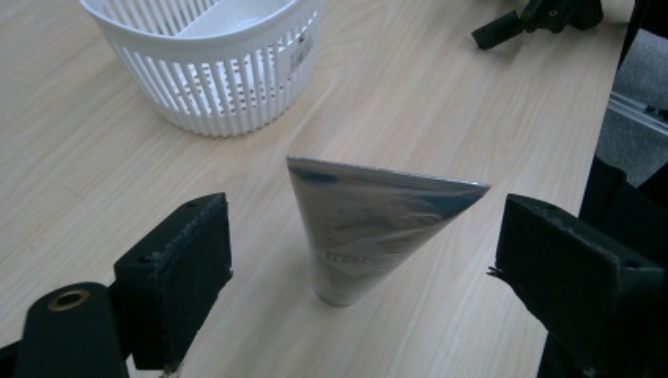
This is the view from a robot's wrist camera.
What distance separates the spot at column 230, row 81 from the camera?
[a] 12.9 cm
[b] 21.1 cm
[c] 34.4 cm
[b] 21.1 cm
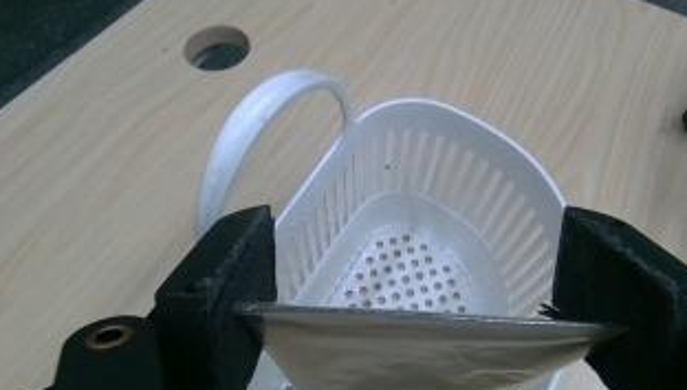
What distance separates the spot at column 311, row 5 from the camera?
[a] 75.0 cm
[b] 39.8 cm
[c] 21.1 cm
[b] 39.8 cm
